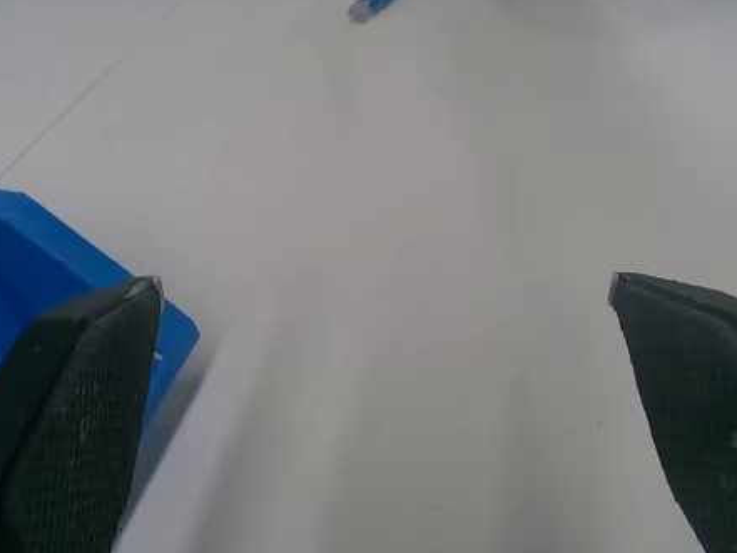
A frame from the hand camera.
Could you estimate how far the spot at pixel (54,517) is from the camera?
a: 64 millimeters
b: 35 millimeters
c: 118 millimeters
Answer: a
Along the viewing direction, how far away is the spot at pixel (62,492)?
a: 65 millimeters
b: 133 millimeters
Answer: a
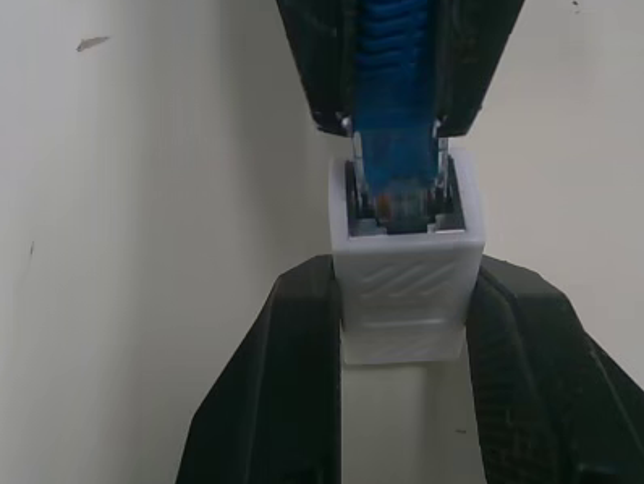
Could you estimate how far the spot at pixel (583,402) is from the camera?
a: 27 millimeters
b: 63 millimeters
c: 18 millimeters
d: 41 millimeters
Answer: b
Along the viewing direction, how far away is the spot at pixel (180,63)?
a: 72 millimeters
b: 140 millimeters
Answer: b
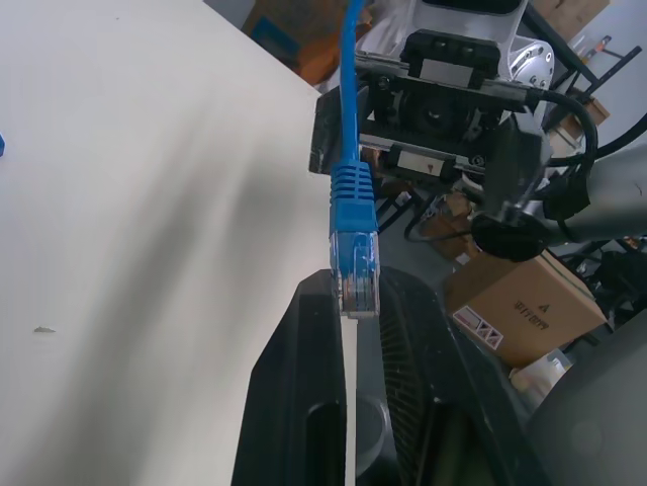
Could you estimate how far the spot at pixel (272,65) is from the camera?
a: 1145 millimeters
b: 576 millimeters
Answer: b
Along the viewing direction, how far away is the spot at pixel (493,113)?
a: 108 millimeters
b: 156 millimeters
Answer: b
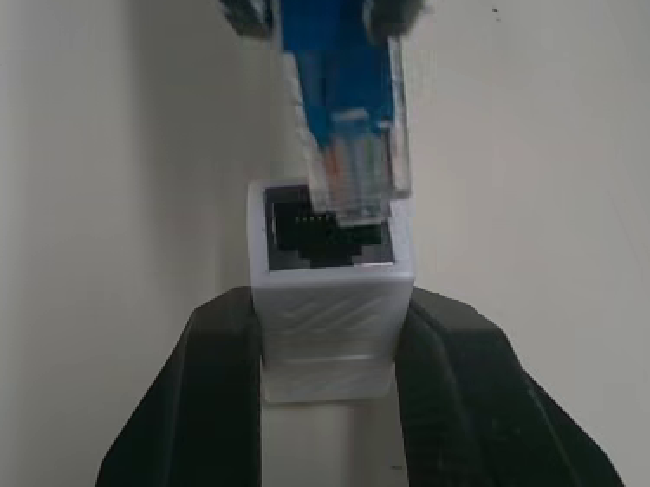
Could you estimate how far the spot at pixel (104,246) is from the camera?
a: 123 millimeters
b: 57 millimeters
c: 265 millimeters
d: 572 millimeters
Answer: a
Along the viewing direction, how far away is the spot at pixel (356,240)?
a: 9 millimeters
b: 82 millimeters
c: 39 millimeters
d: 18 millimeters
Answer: b
